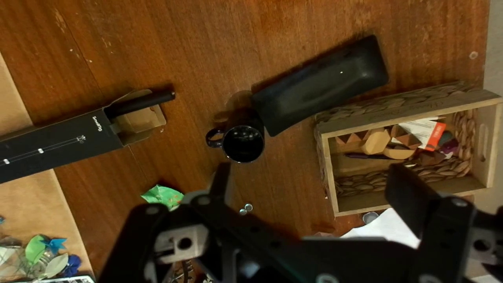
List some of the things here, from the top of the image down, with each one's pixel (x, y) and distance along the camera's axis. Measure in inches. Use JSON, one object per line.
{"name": "black rectangular tray", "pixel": [324, 83], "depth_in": 22.1}
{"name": "black cylindrical handle", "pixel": [115, 110], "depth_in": 23.3}
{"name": "orange and white packet", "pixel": [429, 132], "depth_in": 22.9}
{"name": "black mug", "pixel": [241, 139], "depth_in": 23.4}
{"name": "black cardboard box", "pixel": [31, 150], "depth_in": 23.5}
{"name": "white paper", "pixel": [389, 226], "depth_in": 28.3}
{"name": "blue origami flower", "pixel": [54, 245], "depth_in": 31.7}
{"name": "blue origami flower", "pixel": [74, 261], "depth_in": 32.9}

